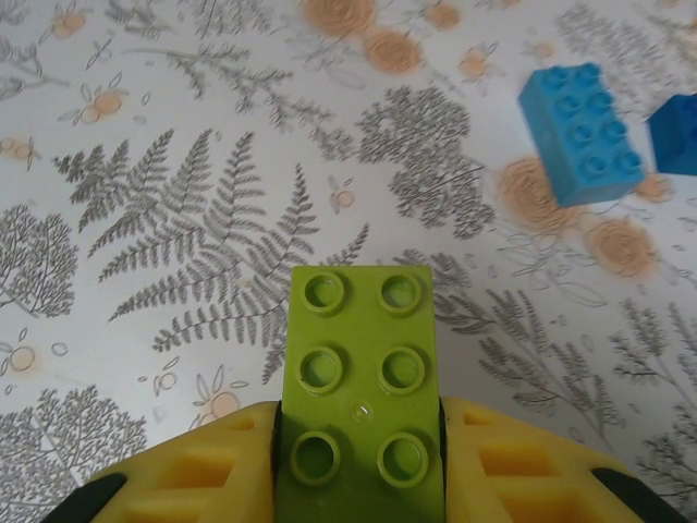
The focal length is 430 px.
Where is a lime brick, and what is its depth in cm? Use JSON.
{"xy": [359, 460], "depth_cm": 8.2}
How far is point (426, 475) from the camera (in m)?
0.081
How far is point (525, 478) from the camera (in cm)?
6.1
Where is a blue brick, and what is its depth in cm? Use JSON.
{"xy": [591, 162], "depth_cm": 18.1}
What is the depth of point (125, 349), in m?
0.166
